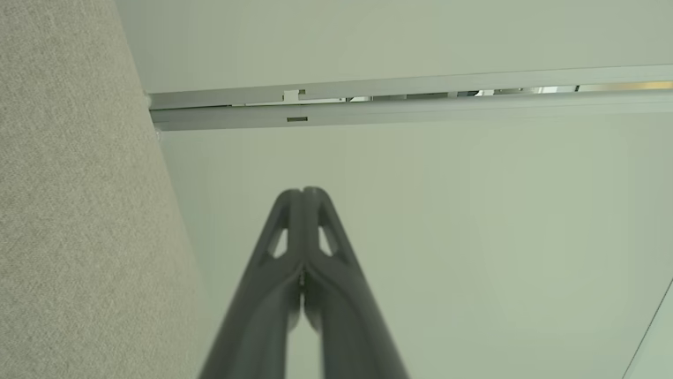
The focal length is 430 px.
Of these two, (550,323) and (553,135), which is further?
(550,323)

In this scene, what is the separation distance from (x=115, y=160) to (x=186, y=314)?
0.751 ft

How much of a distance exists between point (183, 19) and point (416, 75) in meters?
0.35

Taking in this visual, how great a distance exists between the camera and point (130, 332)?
327 mm

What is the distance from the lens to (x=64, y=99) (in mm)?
249

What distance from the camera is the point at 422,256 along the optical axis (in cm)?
83.3

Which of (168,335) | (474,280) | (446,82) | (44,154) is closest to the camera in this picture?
(44,154)

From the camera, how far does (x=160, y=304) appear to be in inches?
15.56

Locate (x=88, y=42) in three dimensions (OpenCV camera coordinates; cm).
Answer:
(-17.5, -10.4, 28.2)

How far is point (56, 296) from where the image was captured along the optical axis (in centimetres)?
23.4

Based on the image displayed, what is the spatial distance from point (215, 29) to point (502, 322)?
761mm

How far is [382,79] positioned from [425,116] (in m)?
0.09

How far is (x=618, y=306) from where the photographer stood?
2.832 feet

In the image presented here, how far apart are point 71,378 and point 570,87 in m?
0.68

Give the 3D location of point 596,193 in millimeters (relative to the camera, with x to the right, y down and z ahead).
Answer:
(412, 6, 732)

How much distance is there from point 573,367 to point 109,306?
38.93 inches

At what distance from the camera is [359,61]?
64.9 cm

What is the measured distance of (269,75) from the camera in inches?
26.03

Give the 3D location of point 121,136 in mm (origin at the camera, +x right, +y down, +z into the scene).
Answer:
(-172, -43, 327)

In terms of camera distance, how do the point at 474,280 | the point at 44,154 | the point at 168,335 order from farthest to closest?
1. the point at 474,280
2. the point at 168,335
3. the point at 44,154

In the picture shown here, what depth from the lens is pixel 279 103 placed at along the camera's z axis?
688 mm

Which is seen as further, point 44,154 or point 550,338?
point 550,338

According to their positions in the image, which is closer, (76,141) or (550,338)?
(76,141)
